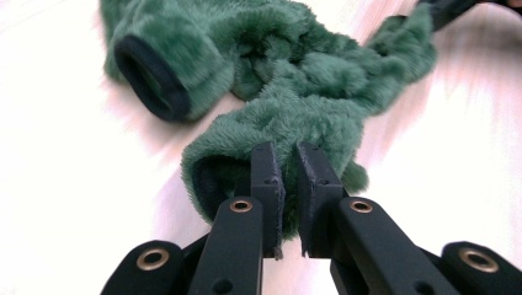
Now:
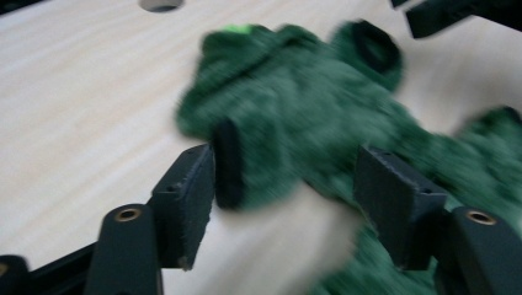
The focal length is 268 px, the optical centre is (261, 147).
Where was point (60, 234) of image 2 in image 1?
out of view
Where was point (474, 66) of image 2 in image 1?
out of view
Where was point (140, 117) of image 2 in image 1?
out of view
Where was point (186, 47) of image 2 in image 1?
out of view
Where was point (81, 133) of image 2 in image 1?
out of view
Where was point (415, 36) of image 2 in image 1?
out of view
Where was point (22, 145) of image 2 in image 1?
out of view
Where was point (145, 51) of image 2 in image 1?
out of view
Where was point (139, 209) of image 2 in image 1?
on the gripper
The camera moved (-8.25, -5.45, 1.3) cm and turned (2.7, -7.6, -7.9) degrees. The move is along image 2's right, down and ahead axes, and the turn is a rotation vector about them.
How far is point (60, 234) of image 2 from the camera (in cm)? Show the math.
Same point in image 1: out of view, so can't triangulate
Depth ~ 15.4 cm
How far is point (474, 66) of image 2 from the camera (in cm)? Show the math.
Same point in image 1: out of view, so can't triangulate
Depth ~ 27.2 cm
